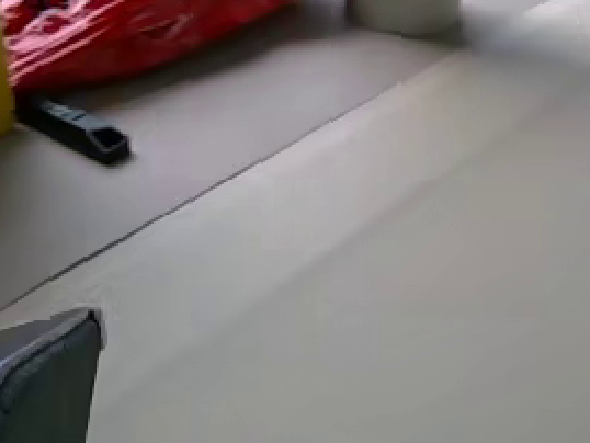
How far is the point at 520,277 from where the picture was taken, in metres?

Estimated at 0.300 m.

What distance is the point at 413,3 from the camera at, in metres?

Roughly 0.461 m from the viewpoint.

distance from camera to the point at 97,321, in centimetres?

Estimated at 10.5 cm.

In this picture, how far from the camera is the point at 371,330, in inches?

The camera is 10.9 in from the point at 371,330.

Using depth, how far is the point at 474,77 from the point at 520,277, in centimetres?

16.0 cm

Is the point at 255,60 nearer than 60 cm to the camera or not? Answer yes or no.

Yes.

